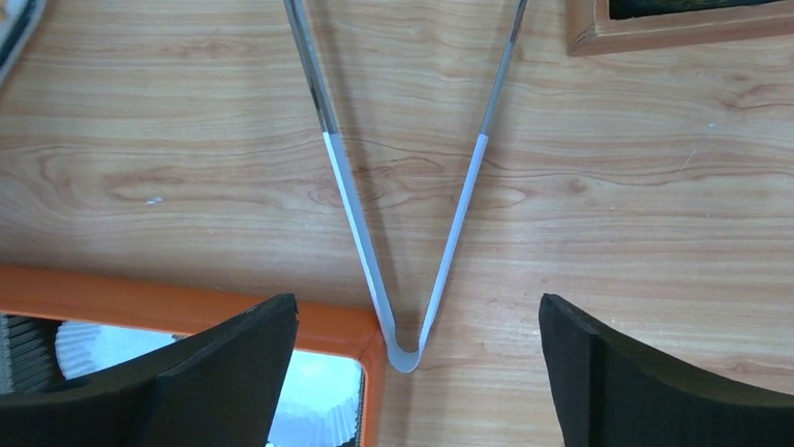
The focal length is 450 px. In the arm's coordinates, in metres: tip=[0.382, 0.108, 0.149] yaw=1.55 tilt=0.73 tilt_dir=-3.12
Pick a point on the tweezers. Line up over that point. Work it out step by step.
Tweezers: at (403, 359)
Going straight down, the gripper lands at: (433, 248)
Error right in the image ≈ -0.020 m
Error up in the image ≈ -0.071 m
Image right, in the arm's axes = (cos(yaw), sin(yaw)) = (cos(1.55), sin(1.55)) = (0.021, 1.000)
Image up, in the arm's axes = (-sin(yaw), cos(yaw)) = (-1.000, 0.021)
Move = error right * image right + error up * image up = -0.020 * (0.021, 1.000) + (-0.071) * (-1.000, 0.021) = (0.071, -0.021) m
New position = tip + move = (0.382, 0.108) + (0.071, -0.021) = (0.453, 0.087) m
Length of the move = sqrt(0.071^2 + (-0.021)^2) = 0.074 m
Lined up before moving (within 0.02 m)? 0.074 >= 0.02, so no
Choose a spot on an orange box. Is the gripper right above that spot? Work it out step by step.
Orange box: at (59, 295)
Going straight down, the gripper lands at: (433, 248)
Error right in the image ≈ -0.208 m
Error up in the image ≈ -0.021 m
Image right, in the arm's axes = (cos(yaw), sin(yaw)) = (cos(1.55), sin(1.55)) = (0.021, 1.000)
Image up, in the arm's axes = (-sin(yaw), cos(yaw)) = (-1.000, 0.021)
Move = error right * image right + error up * image up = -0.208 * (0.021, 1.000) + (-0.021) * (-1.000, 0.021) = (0.017, -0.208) m
New position = tip + move = (0.382, 0.108) + (0.017, -0.208) = (0.399, -0.100) m
Length of the move = sqrt(0.017^2 + (-0.208)^2) = 0.209 m
Lined up (within 0.02 m)? 0.209 >= 0.02, so no
